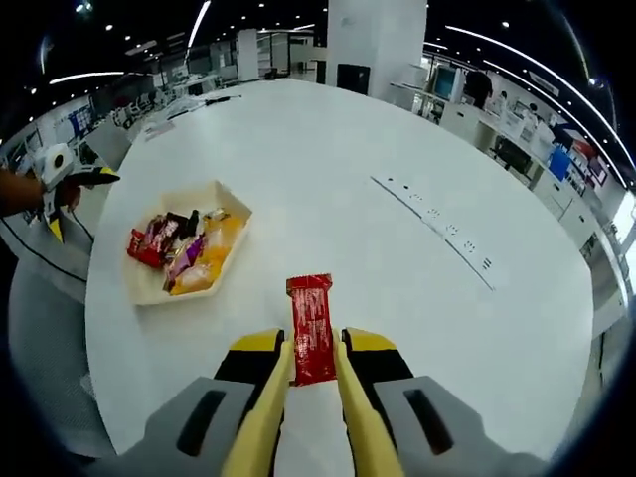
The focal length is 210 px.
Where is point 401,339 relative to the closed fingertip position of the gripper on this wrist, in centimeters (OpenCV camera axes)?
(8.0, 4.9, 6.2)

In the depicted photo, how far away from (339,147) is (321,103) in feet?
1.485

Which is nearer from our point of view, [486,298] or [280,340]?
[280,340]

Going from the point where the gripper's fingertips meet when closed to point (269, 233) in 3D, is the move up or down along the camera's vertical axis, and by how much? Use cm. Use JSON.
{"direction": "up", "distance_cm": 6.5}

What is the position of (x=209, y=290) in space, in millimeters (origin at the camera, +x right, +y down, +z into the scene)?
(-106, 51, 187)

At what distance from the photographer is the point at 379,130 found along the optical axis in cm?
55.0

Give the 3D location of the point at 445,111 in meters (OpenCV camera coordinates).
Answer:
(1.313, -1.289, 1.514)

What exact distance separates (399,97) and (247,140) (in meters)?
2.908

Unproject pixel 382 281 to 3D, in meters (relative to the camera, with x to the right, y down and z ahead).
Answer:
(0.079, 0.049, 0.235)

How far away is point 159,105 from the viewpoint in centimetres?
367.3

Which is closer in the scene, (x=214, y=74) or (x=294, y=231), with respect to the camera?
(x=294, y=231)

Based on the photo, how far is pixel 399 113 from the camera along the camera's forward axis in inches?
28.61

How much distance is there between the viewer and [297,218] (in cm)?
29.8

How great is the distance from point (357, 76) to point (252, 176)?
2.616 metres

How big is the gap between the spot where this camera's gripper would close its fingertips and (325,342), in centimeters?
1.2

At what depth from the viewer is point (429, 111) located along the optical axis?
96.09 inches

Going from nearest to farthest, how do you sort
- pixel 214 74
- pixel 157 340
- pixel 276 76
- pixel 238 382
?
pixel 238 382, pixel 157 340, pixel 214 74, pixel 276 76

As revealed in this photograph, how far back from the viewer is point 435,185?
1.224 ft

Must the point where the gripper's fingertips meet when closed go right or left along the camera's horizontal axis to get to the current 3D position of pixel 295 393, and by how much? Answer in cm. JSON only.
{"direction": "left", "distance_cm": 2.9}

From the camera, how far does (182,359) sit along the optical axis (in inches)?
6.47

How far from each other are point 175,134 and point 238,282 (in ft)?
2.309

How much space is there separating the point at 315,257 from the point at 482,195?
16.80 inches

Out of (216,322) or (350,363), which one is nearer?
(350,363)

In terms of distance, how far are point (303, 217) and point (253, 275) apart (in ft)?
0.368

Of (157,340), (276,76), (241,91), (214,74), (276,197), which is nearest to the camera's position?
(157,340)

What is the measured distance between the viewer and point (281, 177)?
1.196 ft

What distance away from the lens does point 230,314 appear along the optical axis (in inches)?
8.04
